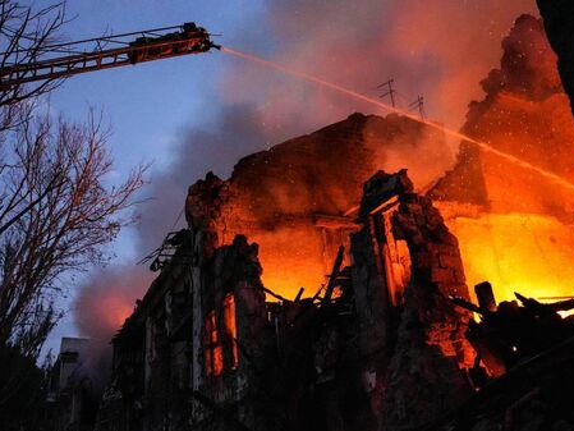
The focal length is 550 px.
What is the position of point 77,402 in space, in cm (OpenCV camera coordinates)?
(-1410, 1256, 3649)

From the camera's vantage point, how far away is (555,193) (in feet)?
61.7

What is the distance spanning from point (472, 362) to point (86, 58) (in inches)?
343

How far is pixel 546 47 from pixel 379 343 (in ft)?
48.4

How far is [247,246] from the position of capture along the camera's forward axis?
14.2 m

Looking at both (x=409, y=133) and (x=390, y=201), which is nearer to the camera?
(x=390, y=201)

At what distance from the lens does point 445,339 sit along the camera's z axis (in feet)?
28.0

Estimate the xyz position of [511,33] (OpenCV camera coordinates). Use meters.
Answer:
(8.16, -6.60, 20.51)

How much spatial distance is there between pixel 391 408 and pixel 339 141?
46.4ft

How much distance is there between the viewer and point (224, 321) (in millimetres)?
14513

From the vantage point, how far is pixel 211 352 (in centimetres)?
1505

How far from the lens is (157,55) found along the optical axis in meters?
12.0

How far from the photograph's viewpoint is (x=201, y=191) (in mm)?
16501

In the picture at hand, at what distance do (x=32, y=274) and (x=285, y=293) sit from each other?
834cm

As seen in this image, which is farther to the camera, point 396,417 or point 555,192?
point 555,192

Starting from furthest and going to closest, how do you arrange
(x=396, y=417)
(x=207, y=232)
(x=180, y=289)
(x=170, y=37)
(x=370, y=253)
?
(x=180, y=289) > (x=207, y=232) > (x=170, y=37) > (x=370, y=253) > (x=396, y=417)

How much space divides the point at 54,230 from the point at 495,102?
15.0 meters

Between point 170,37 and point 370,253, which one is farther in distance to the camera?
point 170,37

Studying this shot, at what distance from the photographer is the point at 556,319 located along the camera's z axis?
23.7ft

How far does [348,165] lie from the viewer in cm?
2094

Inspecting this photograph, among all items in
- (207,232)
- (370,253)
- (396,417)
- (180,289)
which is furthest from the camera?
(180,289)

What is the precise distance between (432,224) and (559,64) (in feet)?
20.8

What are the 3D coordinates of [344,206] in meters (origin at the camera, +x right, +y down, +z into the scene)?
(2.08, -0.32, 20.18)
